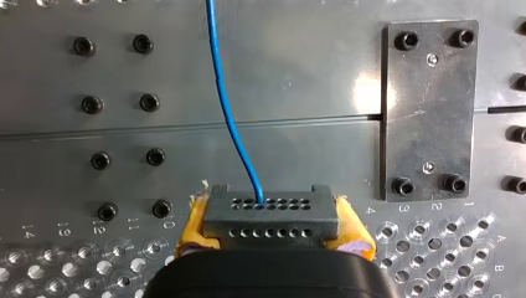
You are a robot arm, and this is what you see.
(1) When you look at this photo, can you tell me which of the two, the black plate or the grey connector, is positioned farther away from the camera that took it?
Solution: the black plate
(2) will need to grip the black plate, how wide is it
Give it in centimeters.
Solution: 5.1 cm
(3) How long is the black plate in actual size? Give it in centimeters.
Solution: 9.9 cm
